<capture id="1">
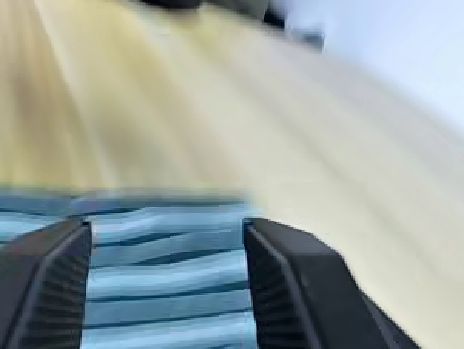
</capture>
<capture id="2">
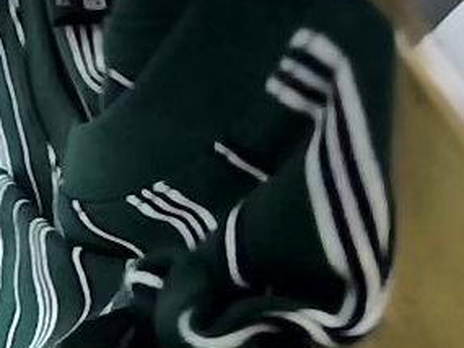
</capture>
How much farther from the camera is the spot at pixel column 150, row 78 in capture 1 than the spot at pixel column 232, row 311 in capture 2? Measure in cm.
37.5 centimeters

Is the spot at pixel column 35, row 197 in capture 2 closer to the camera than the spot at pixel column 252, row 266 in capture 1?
no

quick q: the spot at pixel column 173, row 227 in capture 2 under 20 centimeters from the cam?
yes

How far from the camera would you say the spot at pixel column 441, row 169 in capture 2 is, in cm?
around 7.7 centimeters

